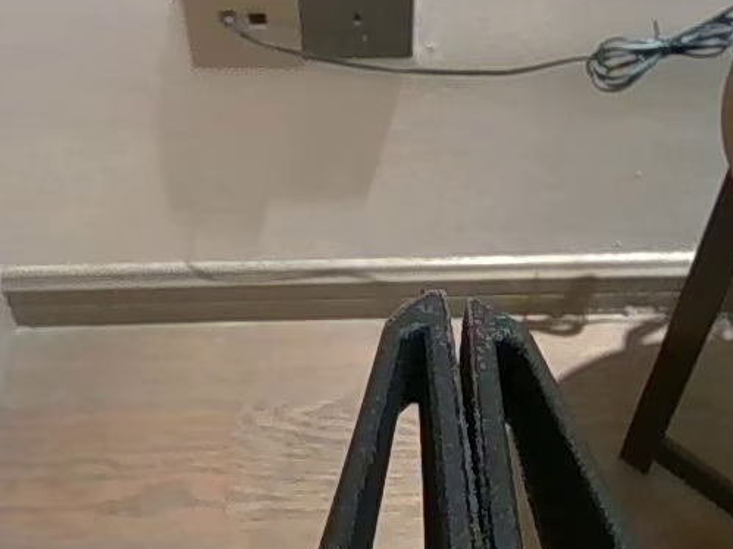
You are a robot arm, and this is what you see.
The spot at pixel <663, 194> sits 0.830 meters from the camera.
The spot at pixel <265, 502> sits 0.783 meters from the camera.
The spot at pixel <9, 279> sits 0.873 meters from the camera.
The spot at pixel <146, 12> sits 0.688 meters from the camera.
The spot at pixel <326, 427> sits 0.836 meters from the camera.
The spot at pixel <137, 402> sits 0.850 meters from the camera.
